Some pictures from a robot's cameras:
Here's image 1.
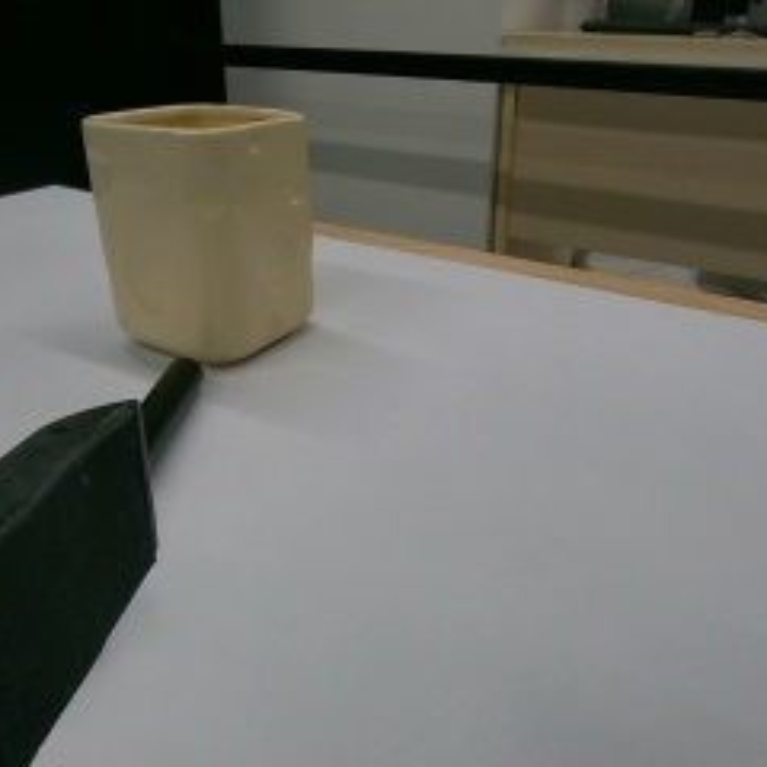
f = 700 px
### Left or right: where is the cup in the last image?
Left

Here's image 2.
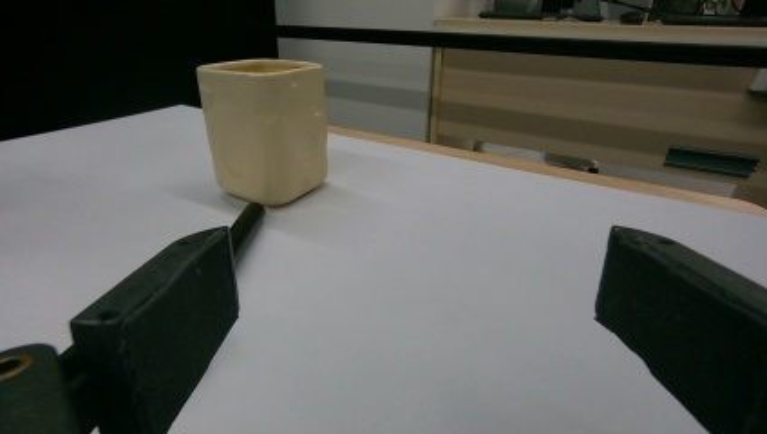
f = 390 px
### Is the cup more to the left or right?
Left

